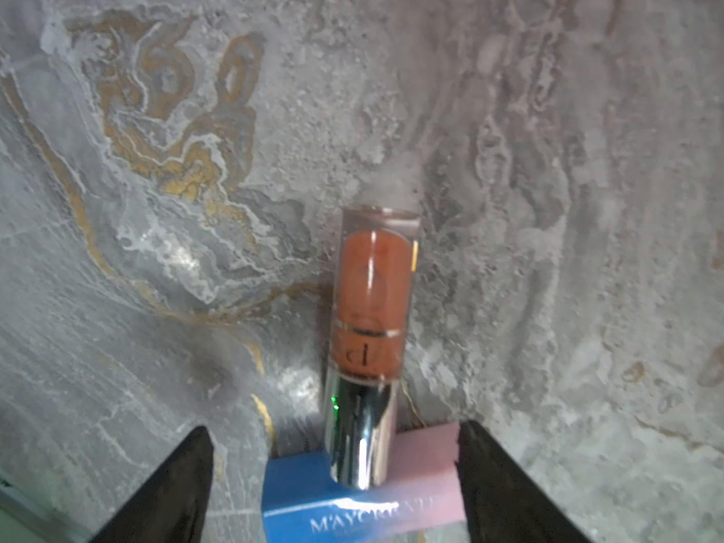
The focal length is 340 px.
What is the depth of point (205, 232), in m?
0.101
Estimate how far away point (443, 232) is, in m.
0.107
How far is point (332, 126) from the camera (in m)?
0.098
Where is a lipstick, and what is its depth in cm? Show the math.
Pixel: (377, 305)
Opposite edges: (331, 344), (403, 351)
Size in the image = sqrt((403 - 331)^2 + (351 - 344)^2) = 72 px
Real size: about 2.0 cm
Distance from the camera = focal length * real size / size in the image = 340 * 2.0 / 72 = 9.4 cm
